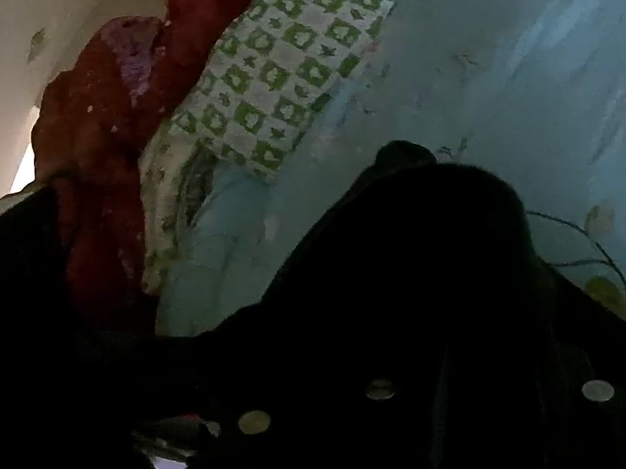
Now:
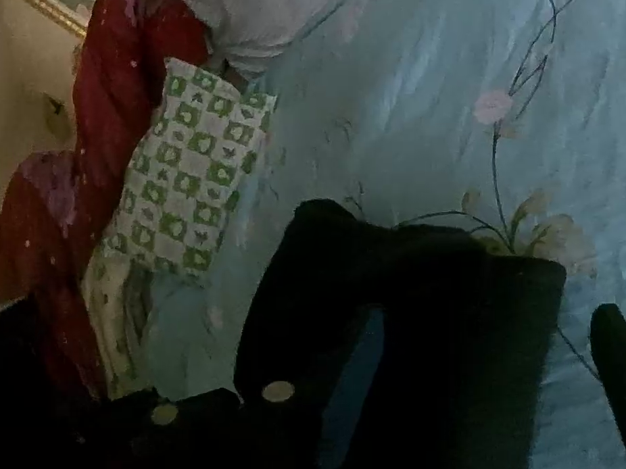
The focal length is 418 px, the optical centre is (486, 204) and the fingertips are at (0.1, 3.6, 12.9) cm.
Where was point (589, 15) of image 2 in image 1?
out of view
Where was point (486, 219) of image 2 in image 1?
[612, 254]
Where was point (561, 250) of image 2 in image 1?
out of view
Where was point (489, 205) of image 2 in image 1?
[621, 236]
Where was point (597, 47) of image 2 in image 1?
out of view
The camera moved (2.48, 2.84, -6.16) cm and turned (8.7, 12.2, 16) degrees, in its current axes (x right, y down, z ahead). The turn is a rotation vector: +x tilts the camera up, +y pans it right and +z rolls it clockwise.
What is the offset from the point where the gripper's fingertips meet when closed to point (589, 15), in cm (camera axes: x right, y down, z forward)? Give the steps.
Match in image 1: out of view, so can't triangulate
Estimated depth ≈ 24.8 cm
Right of the camera ≈ 6.8 cm
Down from the camera ≈ -12.4 cm
From the fingertips = (right, down, depth) - fingertips = (6.8, -12.4, 24.8) - (0.1, 3.6, 12.9) = (6.7, -16.0, 11.9) cm
Between the fingers? no
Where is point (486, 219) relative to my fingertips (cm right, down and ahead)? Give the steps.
Match in image 1: (612, 254)
Lens distortion: small
Corrected for the turn = (612, 254) rotated by (-8.7, -12.2, -16) degrees = (540, 292)
Disparity in y = 292 - 219 = 73 px
Pixels from centre = 292 - 204 = 88 px
Depth = (focal length · move down - pixels from centre · move ahead) / disparity = (418 · 2.84 - 88 · (-6.16)) / 73 = (1187.12 - (-542.08)) / 73 = 1729.2 / 73 = 23.7 cm
Right of the camera = (x - centre x) · depth / focal length = (486 - 486) · 23.7 / 418 = 0.0 cm
Down from the camera = (y - centre y) · depth / focal length = (219 - 204) · 23.7 / 418 = 0.9 cm
From the fingertips = (right, down, depth) - fingertips = (0.0, 0.9, 23.7) - (0.1, 3.6, 12.9) = (-0.1, -2.7, 10.8) cm
Between the fingers? no
